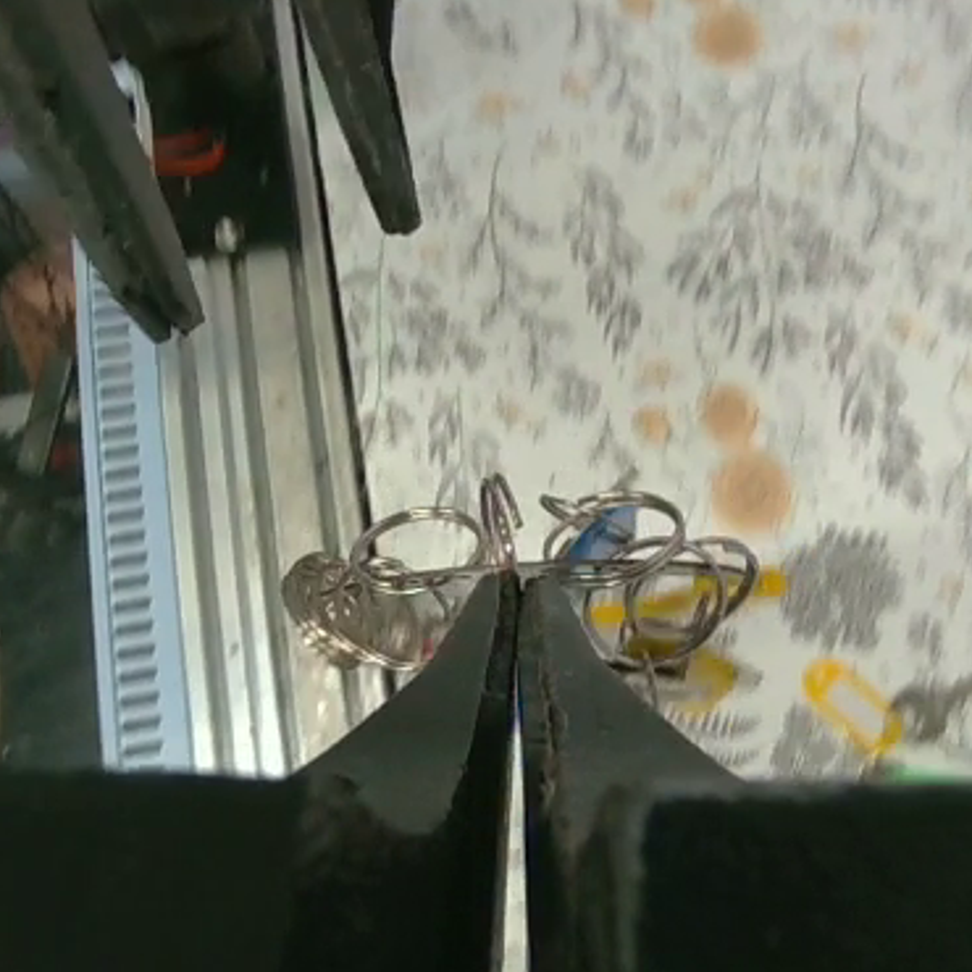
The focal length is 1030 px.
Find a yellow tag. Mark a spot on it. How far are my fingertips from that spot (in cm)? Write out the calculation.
Where the fingertips would meet: pixel (521, 589), depth ~ 14.9 cm
Yellow tag: pixel (836, 686), depth ~ 46.5 cm
Ahead = object depth - fingertip depth = 46.5 - 14.9 = 31.6 cm
Right of the fingertips ~ 14.1 cm
Down from the fingertips ~ 8.4 cm
Distance = sqrt(ahead**2 + right**2 + down**2) = sqrt(31.6**2 + 14.1**2 + 8.4**2) = 35.6 cm
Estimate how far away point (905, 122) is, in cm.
55.1
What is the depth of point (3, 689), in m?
0.47
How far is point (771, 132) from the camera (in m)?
0.55
